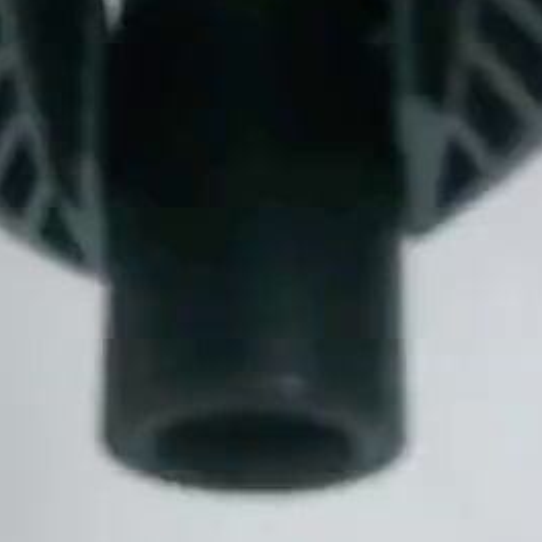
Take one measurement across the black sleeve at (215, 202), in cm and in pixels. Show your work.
Actual size: about 2.5 cm
Edge pixels: (107, 202), (403, 202)
Size in the image = 403 - 107 = 296 px
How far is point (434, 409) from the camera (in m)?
0.22
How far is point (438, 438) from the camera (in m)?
0.22
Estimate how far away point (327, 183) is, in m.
0.07
